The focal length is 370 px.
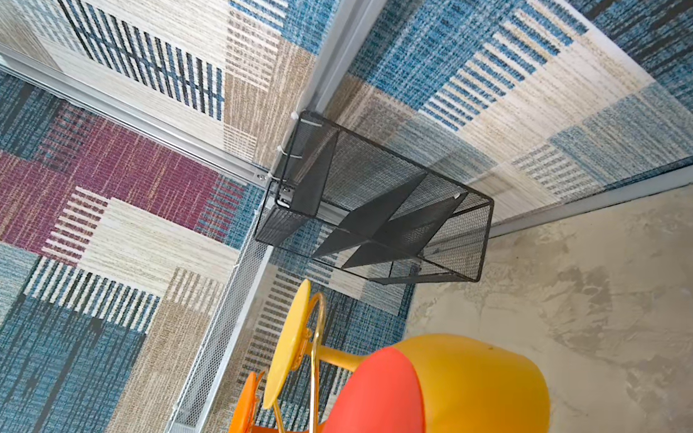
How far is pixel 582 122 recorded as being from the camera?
42.2 cm

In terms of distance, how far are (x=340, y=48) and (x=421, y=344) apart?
0.26 m

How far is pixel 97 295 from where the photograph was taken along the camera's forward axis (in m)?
0.73

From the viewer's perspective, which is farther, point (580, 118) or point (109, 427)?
point (109, 427)

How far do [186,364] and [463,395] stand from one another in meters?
0.70

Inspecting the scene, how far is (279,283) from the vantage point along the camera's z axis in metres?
0.85

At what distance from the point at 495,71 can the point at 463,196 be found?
0.578 feet

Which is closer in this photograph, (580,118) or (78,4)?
(580,118)

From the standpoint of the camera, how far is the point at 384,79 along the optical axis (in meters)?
0.48

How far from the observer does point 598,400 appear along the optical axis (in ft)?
1.20

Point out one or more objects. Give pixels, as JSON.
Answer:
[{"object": "yellow wine glass", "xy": [478, 389]}]

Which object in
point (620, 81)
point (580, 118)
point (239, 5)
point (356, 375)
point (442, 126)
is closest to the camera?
point (356, 375)

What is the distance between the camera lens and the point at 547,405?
0.708 ft

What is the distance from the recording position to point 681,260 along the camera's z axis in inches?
13.78

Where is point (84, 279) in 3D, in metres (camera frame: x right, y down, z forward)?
(-0.490, 0.115, 0.733)

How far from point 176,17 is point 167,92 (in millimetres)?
210

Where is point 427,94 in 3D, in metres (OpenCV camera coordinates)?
(0.103, -0.140, 0.479)

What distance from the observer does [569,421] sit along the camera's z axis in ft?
1.26
